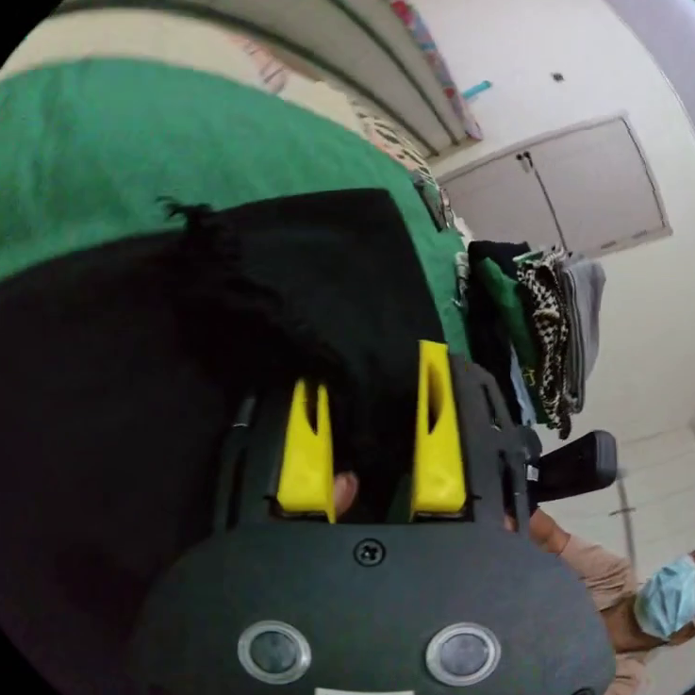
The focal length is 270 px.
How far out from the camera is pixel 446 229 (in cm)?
75.4

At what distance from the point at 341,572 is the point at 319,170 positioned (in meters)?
0.380

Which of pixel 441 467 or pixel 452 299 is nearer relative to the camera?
pixel 441 467

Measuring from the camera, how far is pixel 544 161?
1532mm

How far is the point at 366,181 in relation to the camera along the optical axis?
0.395m

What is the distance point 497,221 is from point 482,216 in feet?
0.474

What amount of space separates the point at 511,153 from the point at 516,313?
7.244 feet

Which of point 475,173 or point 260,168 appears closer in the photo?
point 260,168

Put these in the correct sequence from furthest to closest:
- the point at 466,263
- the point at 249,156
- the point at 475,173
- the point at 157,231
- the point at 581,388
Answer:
the point at 475,173 > the point at 466,263 > the point at 581,388 > the point at 249,156 > the point at 157,231

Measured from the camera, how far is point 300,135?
0.283 meters

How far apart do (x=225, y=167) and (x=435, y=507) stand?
0.915 feet

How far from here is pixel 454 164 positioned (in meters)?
1.939

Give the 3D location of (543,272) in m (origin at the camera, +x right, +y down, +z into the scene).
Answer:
(0.446, -0.177, 0.489)

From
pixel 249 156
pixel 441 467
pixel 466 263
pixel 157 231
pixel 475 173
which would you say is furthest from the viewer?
pixel 475 173

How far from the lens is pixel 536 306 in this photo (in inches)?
19.49

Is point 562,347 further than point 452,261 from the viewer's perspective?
No

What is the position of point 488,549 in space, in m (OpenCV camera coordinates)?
(0.029, 0.044, 0.042)

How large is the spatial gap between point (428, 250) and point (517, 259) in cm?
28.5

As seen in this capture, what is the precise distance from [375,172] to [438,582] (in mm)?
550

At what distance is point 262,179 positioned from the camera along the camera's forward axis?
228 millimetres

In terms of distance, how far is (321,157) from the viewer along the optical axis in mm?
310

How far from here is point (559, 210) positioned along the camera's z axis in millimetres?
1637

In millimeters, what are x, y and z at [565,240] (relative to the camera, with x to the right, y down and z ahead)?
(1874, -951, 1705)
